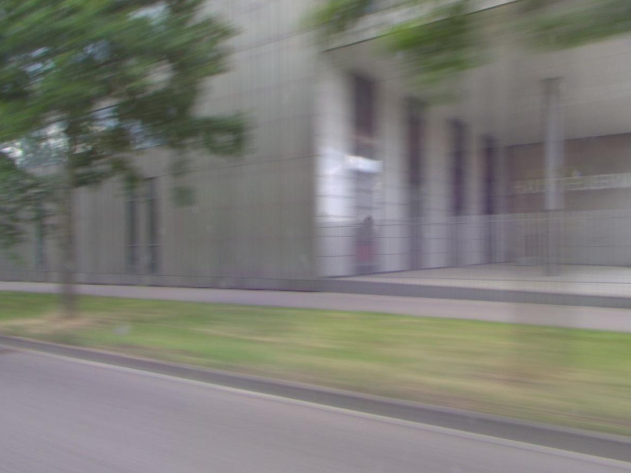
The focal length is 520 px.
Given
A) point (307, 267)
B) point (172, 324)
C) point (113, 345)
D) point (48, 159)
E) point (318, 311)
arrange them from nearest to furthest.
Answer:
point (113, 345) → point (172, 324) → point (318, 311) → point (307, 267) → point (48, 159)

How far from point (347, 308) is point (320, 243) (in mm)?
4250

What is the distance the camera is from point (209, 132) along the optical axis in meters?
12.3

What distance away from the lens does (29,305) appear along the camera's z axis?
15.2 meters

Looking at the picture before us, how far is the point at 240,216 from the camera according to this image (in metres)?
18.3

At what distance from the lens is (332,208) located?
16.6 m

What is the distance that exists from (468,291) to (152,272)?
13.4 meters

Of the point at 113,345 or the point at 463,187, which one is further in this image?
the point at 463,187

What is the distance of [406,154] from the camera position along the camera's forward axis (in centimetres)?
2023

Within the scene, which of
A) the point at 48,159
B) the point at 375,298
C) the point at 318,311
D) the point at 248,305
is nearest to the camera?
the point at 318,311

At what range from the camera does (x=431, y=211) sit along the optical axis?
21.9 m

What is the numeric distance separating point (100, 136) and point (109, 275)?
10848mm

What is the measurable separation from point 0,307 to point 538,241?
576 inches

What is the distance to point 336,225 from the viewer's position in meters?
16.5

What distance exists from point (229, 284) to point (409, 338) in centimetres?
1121

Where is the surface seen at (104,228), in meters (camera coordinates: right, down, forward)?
(-8.90, -0.30, 23.47)

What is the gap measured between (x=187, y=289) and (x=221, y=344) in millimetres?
11072

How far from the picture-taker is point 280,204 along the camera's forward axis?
17.0m

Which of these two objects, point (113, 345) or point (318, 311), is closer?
point (113, 345)

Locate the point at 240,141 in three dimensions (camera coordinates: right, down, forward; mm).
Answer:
(-1713, -2136, 12537)

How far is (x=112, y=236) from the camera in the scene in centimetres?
2313

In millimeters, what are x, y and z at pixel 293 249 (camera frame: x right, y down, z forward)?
(-658, 392, 16757)

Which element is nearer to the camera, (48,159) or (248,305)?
(248,305)
